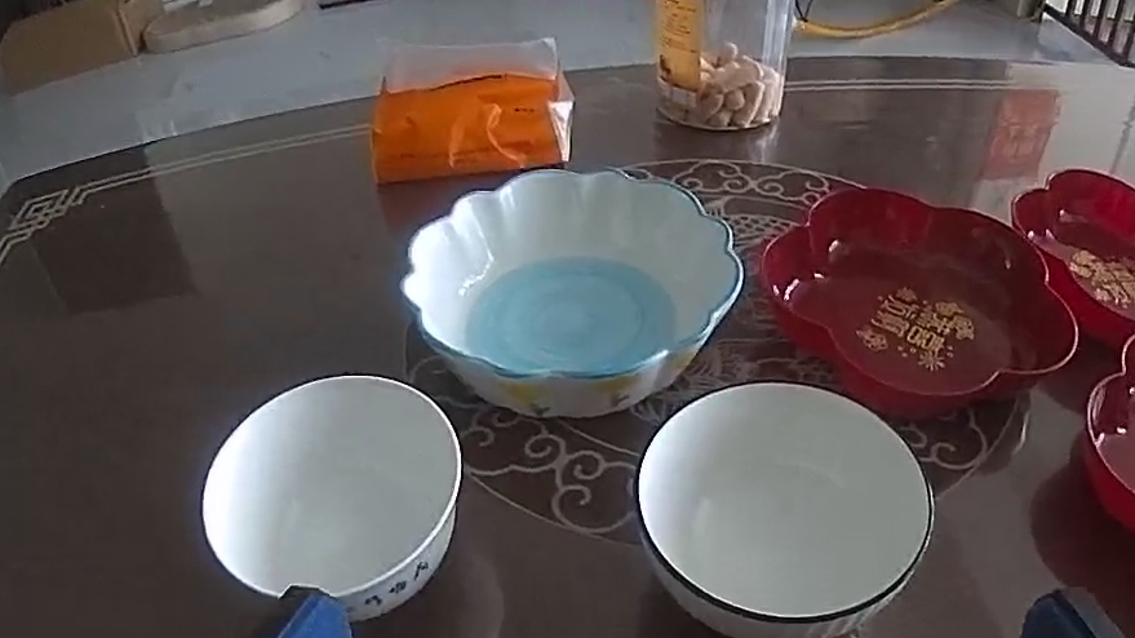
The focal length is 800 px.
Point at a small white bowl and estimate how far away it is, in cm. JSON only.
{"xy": [788, 512], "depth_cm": 32.4}
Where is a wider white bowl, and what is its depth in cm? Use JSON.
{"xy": [558, 289], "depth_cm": 45.0}
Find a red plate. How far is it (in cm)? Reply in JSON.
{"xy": [931, 308], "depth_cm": 45.9}
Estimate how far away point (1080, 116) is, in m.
0.694
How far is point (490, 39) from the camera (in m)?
2.044
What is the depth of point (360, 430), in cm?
33.1
